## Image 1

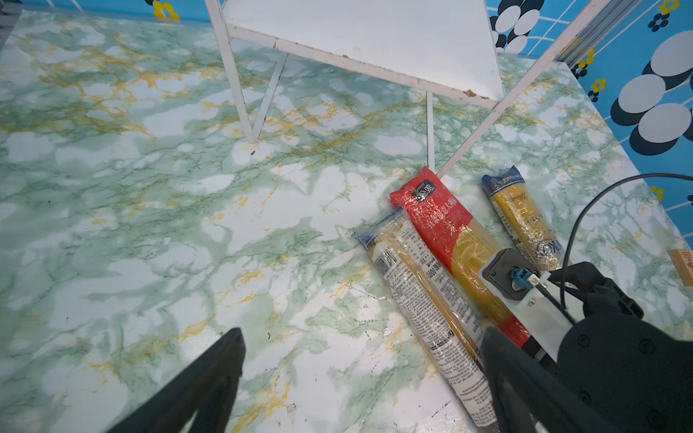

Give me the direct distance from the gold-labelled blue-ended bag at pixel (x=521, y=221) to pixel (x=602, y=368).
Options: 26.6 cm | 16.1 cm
26.6 cm
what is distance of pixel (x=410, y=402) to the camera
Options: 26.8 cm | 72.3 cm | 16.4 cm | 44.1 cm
26.8 cm
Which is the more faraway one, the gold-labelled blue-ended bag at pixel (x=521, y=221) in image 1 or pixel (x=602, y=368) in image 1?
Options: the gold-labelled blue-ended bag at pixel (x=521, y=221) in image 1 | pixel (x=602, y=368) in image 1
the gold-labelled blue-ended bag at pixel (x=521, y=221) in image 1
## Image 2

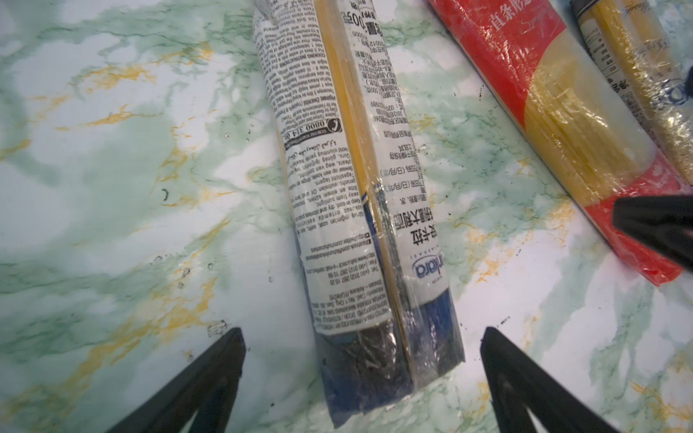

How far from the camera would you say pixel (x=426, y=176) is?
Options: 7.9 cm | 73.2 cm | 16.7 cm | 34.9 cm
16.7 cm
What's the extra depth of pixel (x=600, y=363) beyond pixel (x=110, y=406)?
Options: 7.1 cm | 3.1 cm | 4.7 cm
7.1 cm
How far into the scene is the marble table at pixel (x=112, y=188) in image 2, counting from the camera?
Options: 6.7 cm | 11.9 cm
11.9 cm
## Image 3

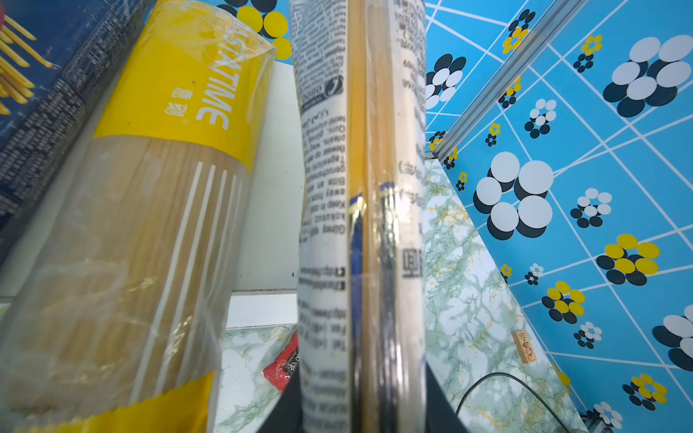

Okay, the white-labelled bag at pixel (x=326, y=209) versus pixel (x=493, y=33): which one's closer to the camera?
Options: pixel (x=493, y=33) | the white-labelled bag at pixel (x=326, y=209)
the white-labelled bag at pixel (x=326, y=209)
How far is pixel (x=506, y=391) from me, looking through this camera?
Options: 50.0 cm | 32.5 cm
50.0 cm
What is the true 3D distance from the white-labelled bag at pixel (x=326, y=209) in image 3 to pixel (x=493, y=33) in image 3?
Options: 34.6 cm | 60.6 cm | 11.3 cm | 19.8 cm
60.6 cm
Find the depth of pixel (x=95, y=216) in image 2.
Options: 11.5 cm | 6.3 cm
11.5 cm
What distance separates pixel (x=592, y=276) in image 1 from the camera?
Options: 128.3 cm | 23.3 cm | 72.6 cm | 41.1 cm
23.3 cm
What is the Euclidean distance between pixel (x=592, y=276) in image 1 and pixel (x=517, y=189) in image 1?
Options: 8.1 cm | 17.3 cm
17.3 cm
